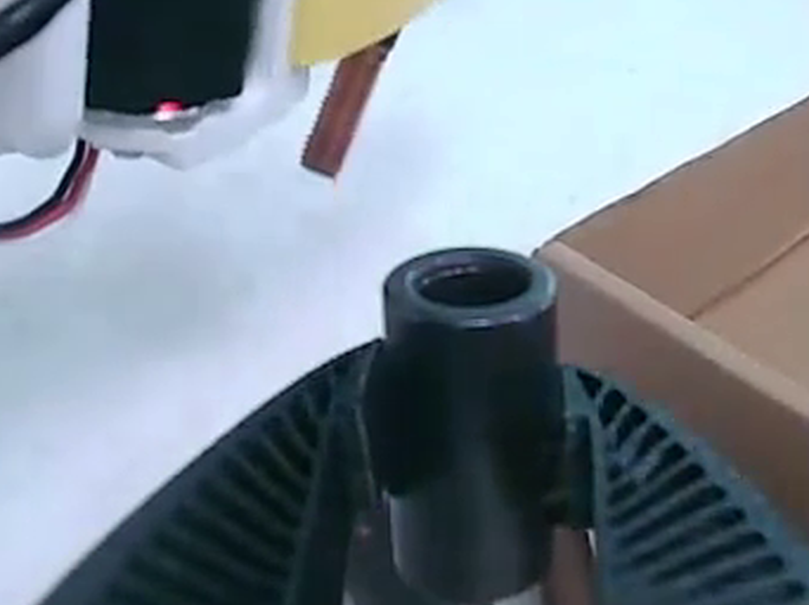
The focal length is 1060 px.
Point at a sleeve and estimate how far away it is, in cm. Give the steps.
Position in the image: (467, 400)
Edge pixels: (363, 432), (566, 425)
Size in the image = √((566 − 363)² + (432 − 425)²) = 203 px
Actual size ≈ 2.2 cm
Depth = focal length × actual size / size in the image = 1060 × 2.2 / 203 = 11.5 cm
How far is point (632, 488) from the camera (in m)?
0.099
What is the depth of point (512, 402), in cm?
11.0
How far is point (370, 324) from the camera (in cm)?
24.5
